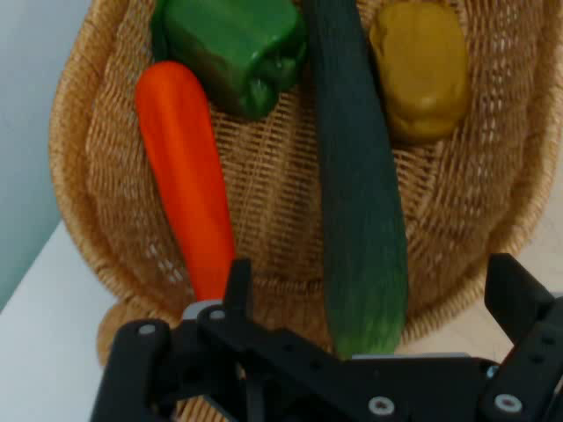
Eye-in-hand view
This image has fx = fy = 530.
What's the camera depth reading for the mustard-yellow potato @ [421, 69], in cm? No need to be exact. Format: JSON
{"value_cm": 30}
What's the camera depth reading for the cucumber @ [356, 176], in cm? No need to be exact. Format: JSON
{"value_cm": 26}
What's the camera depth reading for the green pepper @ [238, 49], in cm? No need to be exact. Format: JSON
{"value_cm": 31}
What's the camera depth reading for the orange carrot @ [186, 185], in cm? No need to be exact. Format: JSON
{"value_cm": 29}
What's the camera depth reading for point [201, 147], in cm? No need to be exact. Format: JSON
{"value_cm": 30}
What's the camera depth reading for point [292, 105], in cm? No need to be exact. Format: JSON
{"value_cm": 35}
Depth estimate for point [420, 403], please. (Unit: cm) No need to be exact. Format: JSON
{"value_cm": 10}
